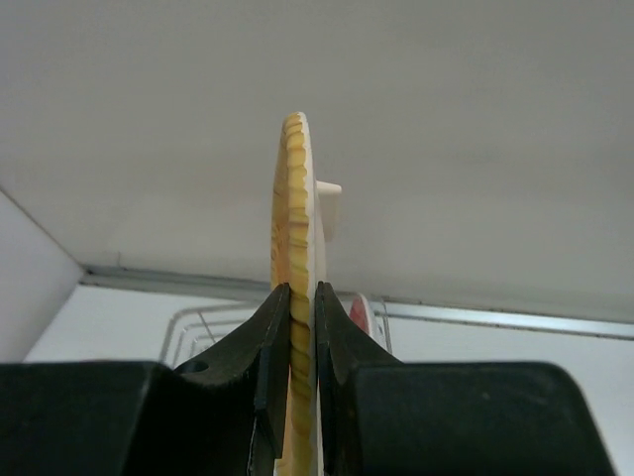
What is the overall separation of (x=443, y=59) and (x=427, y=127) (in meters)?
0.074

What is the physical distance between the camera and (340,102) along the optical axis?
0.425 meters

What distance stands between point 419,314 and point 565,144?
0.324 meters

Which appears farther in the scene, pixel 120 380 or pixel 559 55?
pixel 559 55

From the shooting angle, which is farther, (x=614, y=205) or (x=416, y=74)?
(x=614, y=205)

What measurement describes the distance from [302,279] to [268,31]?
0.334 meters

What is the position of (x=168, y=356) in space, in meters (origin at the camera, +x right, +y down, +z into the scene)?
(-0.247, 0.190, 0.641)

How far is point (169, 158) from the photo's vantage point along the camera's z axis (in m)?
0.537

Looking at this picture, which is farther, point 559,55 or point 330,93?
point 330,93

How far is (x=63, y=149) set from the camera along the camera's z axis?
22.18 inches

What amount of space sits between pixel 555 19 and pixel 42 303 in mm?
892

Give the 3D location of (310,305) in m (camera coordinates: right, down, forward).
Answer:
(-0.002, 0.019, 0.115)

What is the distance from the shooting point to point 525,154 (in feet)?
1.396

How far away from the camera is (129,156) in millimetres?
549

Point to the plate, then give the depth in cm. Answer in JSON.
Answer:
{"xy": [295, 197], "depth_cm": 15.1}

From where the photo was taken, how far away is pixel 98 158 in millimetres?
563

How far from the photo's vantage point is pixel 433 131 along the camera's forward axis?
0.428 metres

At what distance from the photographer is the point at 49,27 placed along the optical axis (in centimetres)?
42.6
